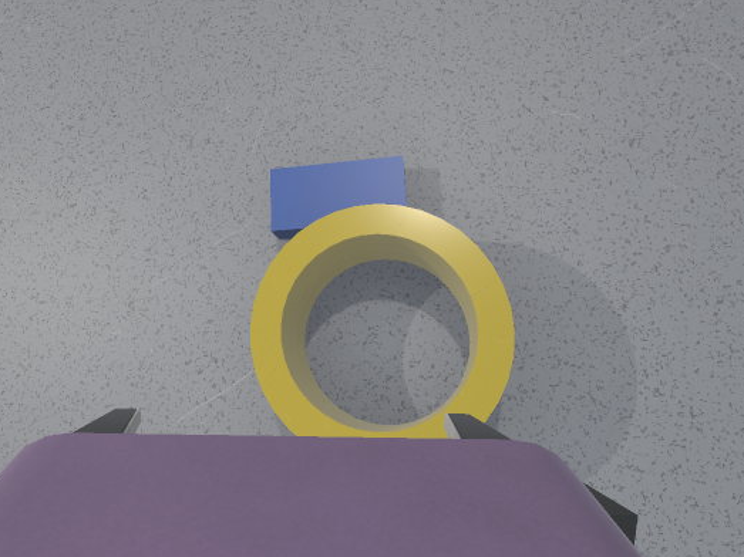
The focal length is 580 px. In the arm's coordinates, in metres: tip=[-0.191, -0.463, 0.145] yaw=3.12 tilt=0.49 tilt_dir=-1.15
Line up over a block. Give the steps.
Block: pixel (332, 191)
Going straight down, the gripper lands at: (348, 406)
Offset right in the image ≈ -0.005 m
Offset up in the image ≈ 0.099 m
Image right, in the arm's axes = (cos(yaw), sin(yaw)) = (cos(3.12), sin(3.12)) = (-1.000, 0.022)
Image up, in the arm's axes = (-sin(yaw), cos(yaw)) = (-0.022, -1.000)
Move = offset right · image right + offset up · image up = -0.005 · (-1.000, 0.022) + 0.099 · (-0.022, -1.000) = (0.003, -0.099) m
Goal = tip + move = (-0.191, -0.463) + (0.003, -0.099) = (-0.188, -0.562) m
Length of the move = √(0.003² + (-0.099)²) = 0.099 m
Lined up before moving (within 0.02 m)? 0.099 ≥ 0.02, so no
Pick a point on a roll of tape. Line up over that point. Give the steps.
Roll of tape: pixel (350, 249)
Going straight down, the gripper lands at: (348, 406)
Offset right in the image ≈ 0.006 m
Offset up in the image ≈ 0.067 m
Image right, in the arm's axes = (cos(yaw), sin(yaw)) = (cos(3.12), sin(3.12)) = (-1.000, 0.022)
Image up, in the arm's axes = (-sin(yaw), cos(yaw)) = (-0.022, -1.000)
Move = offset right · image right + offset up · image up = 0.006 · (-1.000, 0.022) + 0.067 · (-0.022, -1.000) = (-0.007, -0.067) m
Goal = tip + move = (-0.191, -0.463) + (-0.007, -0.067) = (-0.198, -0.530) m
Length of the move = √((-0.007)² + (-0.067)²) = 0.067 m
Lined up before moving (within 0.02 m)? 0.067 ≥ 0.02, so no
